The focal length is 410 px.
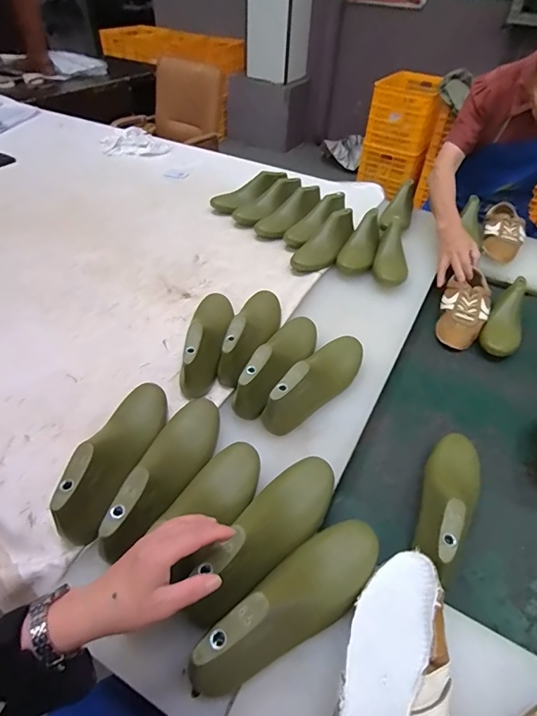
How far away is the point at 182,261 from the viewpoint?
99.2 cm

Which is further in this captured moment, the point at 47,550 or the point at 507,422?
the point at 507,422

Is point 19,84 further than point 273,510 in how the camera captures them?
Yes

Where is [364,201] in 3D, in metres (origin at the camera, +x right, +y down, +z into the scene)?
(0.324, -0.527, 1.367)

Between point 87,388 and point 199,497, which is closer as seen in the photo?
point 199,497

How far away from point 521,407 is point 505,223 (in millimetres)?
575

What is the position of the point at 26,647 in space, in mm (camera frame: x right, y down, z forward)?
(-190, 227, 320)

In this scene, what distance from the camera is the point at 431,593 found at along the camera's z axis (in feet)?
1.47

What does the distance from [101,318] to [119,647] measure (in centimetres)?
60.2

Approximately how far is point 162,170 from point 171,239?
0.48m

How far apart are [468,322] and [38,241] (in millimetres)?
1041

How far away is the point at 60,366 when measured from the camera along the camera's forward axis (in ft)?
2.40

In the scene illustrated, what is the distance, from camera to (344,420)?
68.7 cm

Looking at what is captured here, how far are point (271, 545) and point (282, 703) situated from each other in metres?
0.15

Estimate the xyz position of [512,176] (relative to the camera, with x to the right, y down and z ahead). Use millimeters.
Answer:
(744, -553, 1238)

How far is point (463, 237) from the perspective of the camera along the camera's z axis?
101.9 centimetres

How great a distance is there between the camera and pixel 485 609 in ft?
1.70

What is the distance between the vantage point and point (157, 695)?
0.42m

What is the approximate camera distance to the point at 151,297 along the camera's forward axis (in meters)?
0.91

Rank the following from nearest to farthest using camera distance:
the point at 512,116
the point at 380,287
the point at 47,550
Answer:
the point at 47,550 → the point at 380,287 → the point at 512,116

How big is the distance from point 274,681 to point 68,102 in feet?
8.46

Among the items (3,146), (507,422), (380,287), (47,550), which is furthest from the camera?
(3,146)

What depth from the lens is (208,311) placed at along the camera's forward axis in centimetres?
79.4
